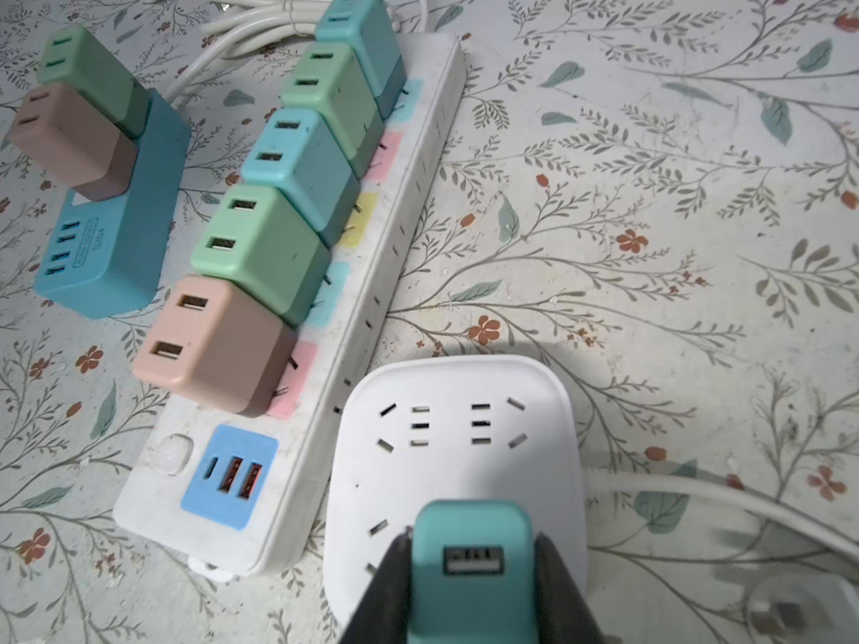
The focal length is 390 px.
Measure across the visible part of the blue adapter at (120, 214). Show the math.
Real size ≈ 15.8 cm
Opposite edges: (84, 316), (162, 97)
Apparent size = √((162 − 84)² + (316 − 97)²) = 232 px
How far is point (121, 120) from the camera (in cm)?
25.2
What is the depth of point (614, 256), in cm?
20.7
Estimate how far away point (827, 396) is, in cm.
16.5
